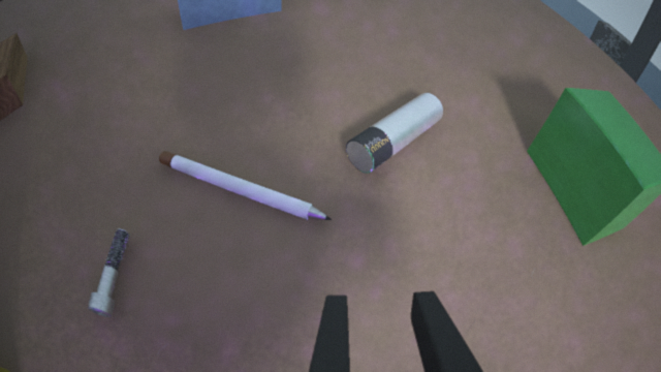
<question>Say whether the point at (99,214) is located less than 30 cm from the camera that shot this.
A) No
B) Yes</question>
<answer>B)</answer>
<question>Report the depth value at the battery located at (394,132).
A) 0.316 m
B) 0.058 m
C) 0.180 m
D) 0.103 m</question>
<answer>C)</answer>
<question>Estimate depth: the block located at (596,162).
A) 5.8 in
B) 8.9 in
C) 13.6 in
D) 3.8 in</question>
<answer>A)</answer>
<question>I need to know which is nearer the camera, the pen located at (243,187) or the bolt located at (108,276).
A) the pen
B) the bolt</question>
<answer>B)</answer>
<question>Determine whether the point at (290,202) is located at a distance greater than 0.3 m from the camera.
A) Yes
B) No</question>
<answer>B)</answer>
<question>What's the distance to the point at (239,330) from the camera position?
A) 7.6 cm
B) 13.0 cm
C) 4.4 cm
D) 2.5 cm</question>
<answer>B)</answer>
